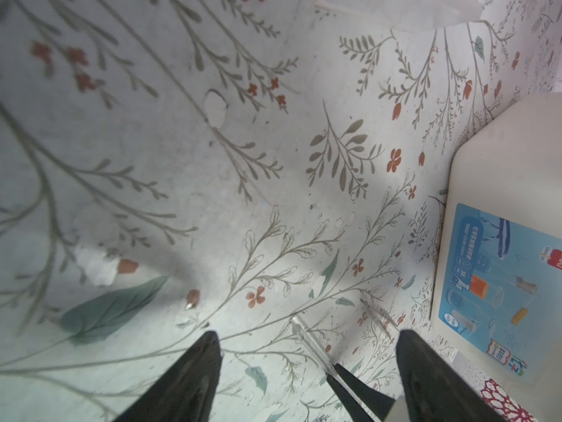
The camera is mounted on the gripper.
Input: Would the gripper still be short of the rod at (309, 339) after advancing 80 mm in the direction it points? Answer yes or no.
Output: No
